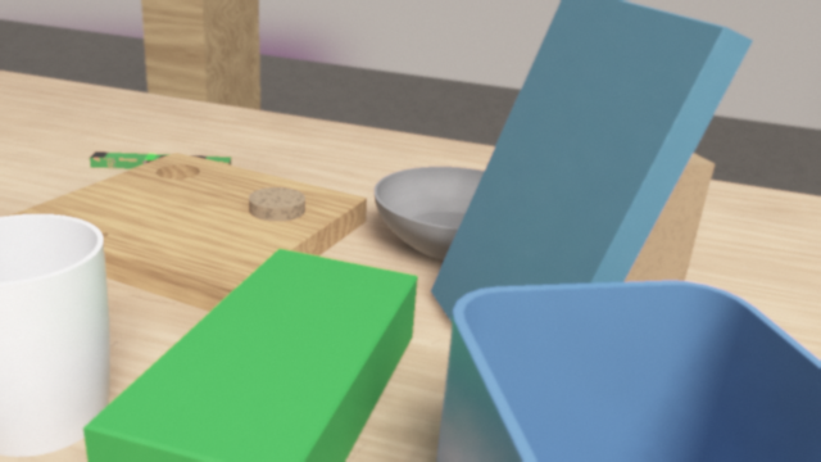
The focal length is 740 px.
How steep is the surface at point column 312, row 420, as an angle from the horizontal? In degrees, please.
0
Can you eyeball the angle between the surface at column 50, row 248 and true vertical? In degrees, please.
1
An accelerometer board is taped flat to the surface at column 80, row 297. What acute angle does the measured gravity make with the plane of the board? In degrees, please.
1
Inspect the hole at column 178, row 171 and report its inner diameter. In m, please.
0.02
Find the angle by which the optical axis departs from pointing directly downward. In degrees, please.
66
